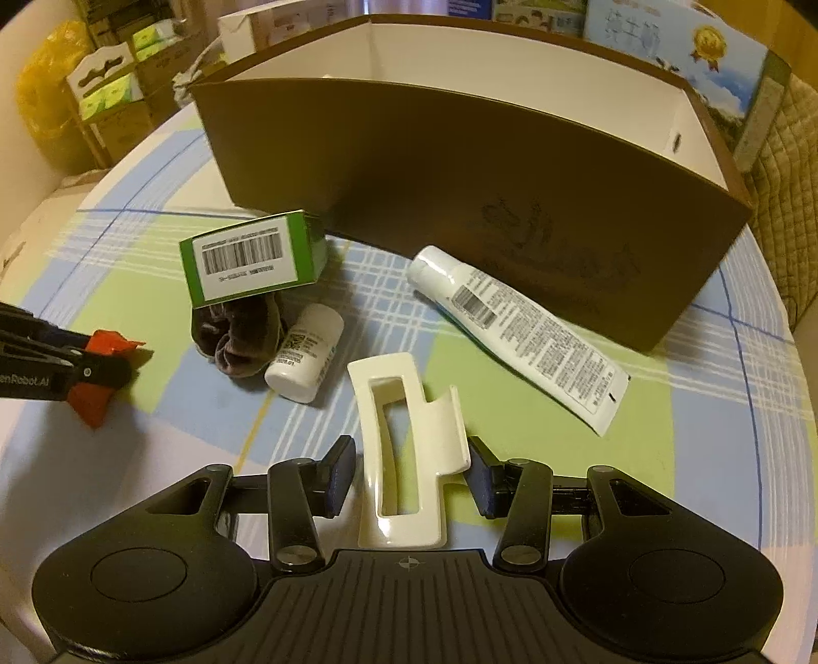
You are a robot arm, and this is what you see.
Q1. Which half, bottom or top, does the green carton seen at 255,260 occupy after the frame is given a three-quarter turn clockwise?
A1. bottom

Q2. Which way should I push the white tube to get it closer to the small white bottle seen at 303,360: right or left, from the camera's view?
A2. left

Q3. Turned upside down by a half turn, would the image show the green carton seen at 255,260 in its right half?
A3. yes

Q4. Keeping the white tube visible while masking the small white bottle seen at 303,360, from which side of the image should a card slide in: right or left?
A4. left

